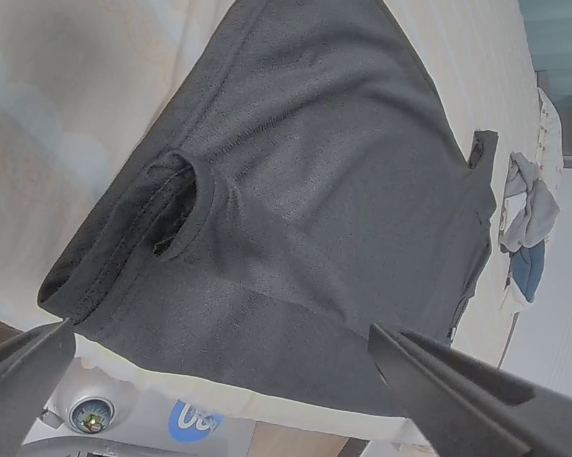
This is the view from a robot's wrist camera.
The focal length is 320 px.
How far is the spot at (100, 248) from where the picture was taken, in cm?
11.7 cm
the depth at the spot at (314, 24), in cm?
17.5 cm
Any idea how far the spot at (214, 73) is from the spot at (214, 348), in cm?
14.5 cm
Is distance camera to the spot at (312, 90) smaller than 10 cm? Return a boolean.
False
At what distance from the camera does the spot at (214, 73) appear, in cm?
13.6 cm
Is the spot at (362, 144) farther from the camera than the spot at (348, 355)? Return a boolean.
False
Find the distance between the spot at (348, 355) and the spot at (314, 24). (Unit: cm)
26.0 cm
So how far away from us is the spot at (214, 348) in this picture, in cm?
17.3 cm
